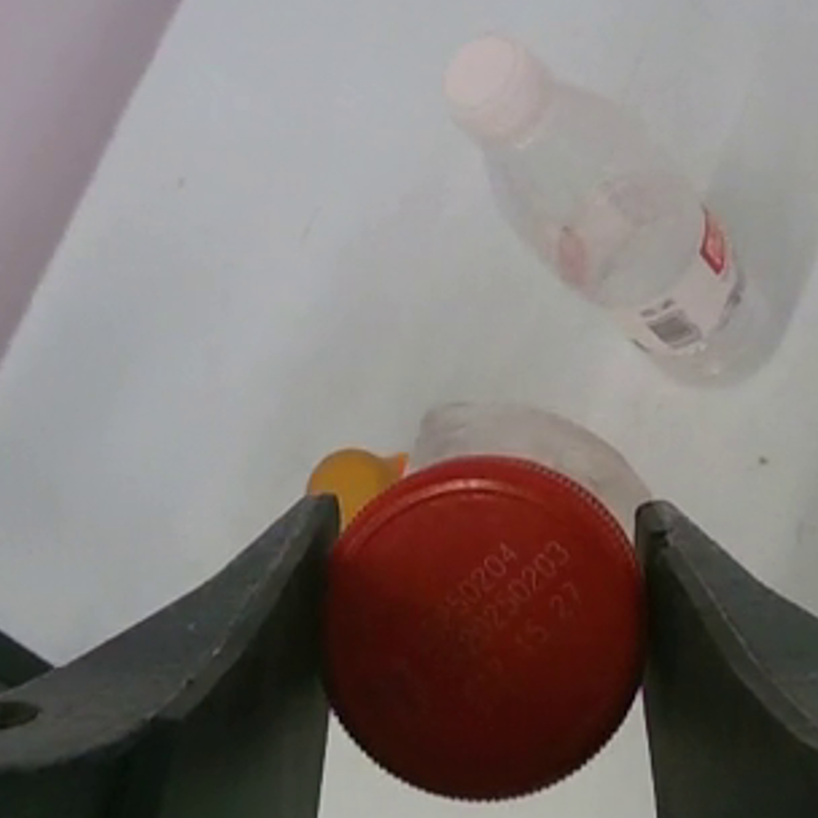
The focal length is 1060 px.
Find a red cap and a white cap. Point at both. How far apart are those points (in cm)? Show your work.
Red cap: pixel (480, 614), depth ≈ 11.8 cm
White cap: pixel (493, 84), depth ≈ 32.2 cm
Gap across the image ≈ 11.9 cm
Depth gap = 32.2 − 11.8 = 20.4 cm
Distance = √(gap across the image² + depth gap²) = √(11.9² + 20.4²) = 23.6 cm
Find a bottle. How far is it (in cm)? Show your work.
Pixel: (582, 184)
Opposite edges: (546, 262), (666, 157)
Apparent span = √((666 − 546)² + (262 − 157)²) = 159 px
Actual span ≈ 5.9 cm
Depth = focal length × actual span ÷ apparent span = 1060 × 5.9 ÷ 159 = 39.3 cm
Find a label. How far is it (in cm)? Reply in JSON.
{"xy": [674, 326], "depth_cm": 44.2}
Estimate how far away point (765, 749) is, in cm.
7.6
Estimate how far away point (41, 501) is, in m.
0.706
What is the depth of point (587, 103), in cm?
34.6
